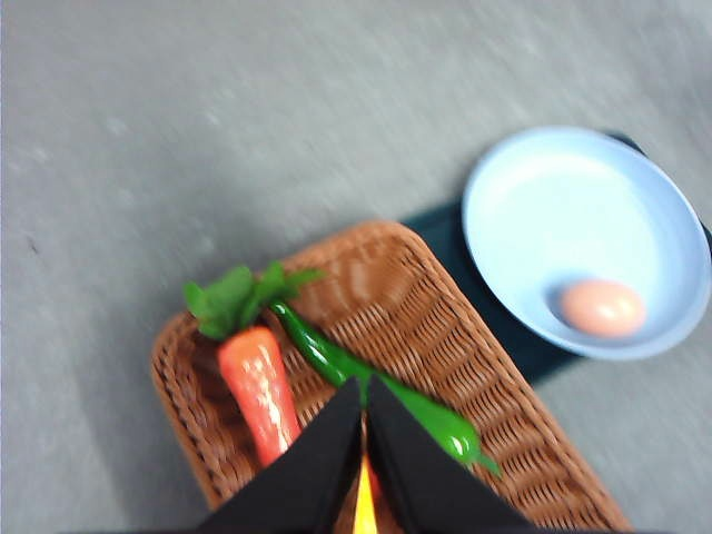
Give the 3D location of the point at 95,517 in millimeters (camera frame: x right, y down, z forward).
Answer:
(-177, 162, 327)

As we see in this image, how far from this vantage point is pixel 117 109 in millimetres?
464

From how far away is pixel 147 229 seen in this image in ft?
1.363

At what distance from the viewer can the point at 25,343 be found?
368 millimetres

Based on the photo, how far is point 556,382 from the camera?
394 mm

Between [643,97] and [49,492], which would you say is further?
[643,97]

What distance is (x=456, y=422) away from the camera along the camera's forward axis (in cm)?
32.7

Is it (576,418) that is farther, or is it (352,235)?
(576,418)

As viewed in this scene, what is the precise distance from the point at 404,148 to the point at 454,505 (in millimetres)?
429

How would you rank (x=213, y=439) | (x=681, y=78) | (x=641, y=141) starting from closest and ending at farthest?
(x=213, y=439)
(x=641, y=141)
(x=681, y=78)

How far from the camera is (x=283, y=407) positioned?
315mm

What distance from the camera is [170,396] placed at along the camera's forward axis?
0.993 feet

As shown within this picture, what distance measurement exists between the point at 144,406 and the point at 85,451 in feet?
0.147

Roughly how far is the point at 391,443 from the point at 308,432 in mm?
16

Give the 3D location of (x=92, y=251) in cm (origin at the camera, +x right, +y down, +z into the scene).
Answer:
(-22.0, -1.1, 40.3)

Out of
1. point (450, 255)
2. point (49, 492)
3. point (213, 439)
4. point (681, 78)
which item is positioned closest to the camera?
point (213, 439)

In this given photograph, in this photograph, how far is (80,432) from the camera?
34.7 cm

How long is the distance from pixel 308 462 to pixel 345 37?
523 millimetres

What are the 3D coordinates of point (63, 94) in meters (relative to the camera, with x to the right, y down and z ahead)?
(-0.281, -0.158, 0.466)

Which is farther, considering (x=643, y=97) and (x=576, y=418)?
(x=643, y=97)

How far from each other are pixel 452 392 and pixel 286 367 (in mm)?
120

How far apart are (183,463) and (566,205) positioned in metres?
0.377

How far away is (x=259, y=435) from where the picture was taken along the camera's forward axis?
0.309 meters
